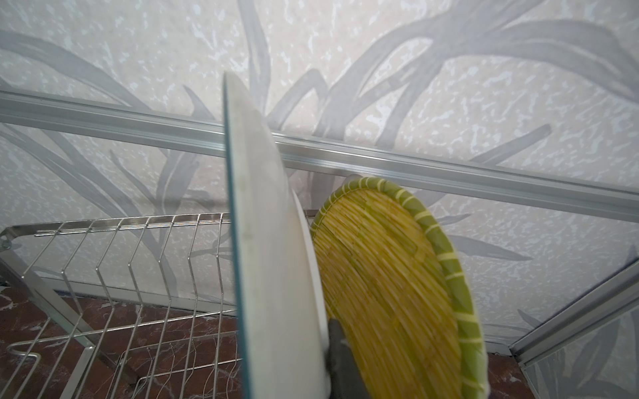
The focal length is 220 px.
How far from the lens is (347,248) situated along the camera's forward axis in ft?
0.61

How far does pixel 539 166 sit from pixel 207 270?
566 mm

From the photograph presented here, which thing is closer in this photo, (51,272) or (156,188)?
(156,188)

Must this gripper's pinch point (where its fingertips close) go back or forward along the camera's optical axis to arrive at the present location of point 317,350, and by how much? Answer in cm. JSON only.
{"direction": "back", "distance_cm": 2.1}

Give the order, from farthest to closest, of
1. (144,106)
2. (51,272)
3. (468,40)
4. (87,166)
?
(51,272), (87,166), (144,106), (468,40)

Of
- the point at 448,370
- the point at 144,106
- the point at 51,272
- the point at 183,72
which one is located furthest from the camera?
the point at 51,272

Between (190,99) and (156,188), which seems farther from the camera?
(156,188)

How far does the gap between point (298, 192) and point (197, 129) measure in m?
0.15

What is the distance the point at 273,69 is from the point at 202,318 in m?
0.48

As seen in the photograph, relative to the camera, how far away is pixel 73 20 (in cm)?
23.4

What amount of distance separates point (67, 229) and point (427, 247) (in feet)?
1.00

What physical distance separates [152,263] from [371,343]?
0.49 m

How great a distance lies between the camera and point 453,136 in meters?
0.28

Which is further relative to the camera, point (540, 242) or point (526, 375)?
point (526, 375)

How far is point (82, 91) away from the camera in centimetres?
27.6

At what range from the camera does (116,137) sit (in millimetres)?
261

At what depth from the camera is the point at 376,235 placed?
15.5 centimetres

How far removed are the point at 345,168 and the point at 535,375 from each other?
64.2 centimetres

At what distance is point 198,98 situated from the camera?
0.891 ft

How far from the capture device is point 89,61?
256 millimetres

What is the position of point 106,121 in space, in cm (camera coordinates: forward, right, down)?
(25.5, -23.2, -8.5)

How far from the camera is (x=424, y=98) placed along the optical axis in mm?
253

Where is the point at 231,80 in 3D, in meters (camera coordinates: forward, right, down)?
(0.077, -0.027, -0.039)

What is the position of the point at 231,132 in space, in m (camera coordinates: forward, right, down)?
(0.066, -0.023, -0.019)

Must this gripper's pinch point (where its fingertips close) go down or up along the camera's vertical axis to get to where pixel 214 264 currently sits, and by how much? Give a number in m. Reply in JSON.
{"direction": "down", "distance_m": 0.070}

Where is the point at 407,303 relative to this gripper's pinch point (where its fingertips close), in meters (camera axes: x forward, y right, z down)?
(0.030, 0.054, 0.003)

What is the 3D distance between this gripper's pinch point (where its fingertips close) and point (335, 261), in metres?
0.11
